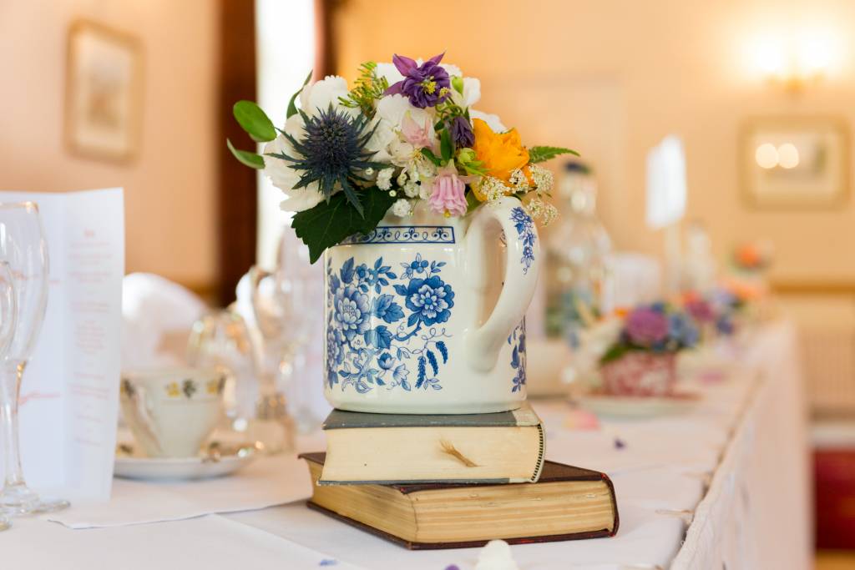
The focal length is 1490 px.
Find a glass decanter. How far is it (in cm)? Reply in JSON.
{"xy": [576, 259], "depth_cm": 186.3}
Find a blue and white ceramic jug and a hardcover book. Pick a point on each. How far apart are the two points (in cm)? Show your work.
Blue and white ceramic jug: pixel (432, 313), depth ≈ 89.7 cm
Hardcover book: pixel (474, 509), depth ≈ 84.6 cm
Difference across the image ≈ 11.3 cm
Depth difference = 89.7 - 84.6 = 5.1 cm
Straight-line distance = √(difference across the image² + depth difference²) = √(11.3² + 5.1²) = 12.4 cm
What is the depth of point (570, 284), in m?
1.866
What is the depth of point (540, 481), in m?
0.852
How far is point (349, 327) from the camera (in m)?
0.917
